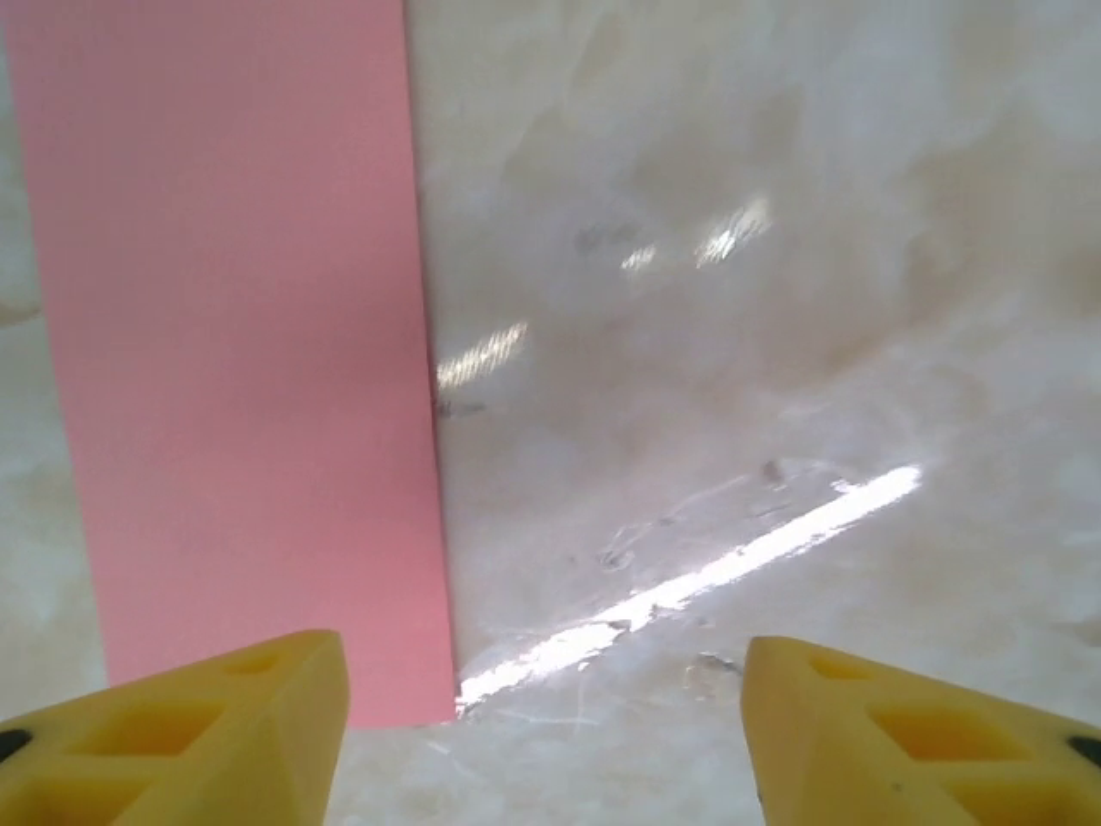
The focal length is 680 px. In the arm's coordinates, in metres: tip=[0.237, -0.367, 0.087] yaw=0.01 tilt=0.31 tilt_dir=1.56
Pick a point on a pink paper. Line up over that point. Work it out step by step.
Pink paper: at (219, 145)
Where the gripper would land: (542, 511)
Error right in the image ≈ -0.077 m
Error up in the image ≈ 0.088 m
Image right, in the arm's axes = (cos(yaw), sin(yaw)) = (cos(0.01), sin(0.01)) = (1.000, 0.010)
Image up, in the arm's axes = (-sin(yaw), cos(yaw)) = (-0.010, 1.000)
Move = error right × image right + error up × image up = -0.077 × (1.000, 0.010) + 0.088 × (-0.010, 1.000) = (-0.078, 0.087) m
New position = tip + move = (0.237, -0.367) + (-0.078, 0.087) = (0.159, -0.280) m
Distance to move = √((-0.078)² + 0.087²) = 0.117 m
Lined up to begin with (within 0.02 m)? 0.117 ≥ 0.02, so no
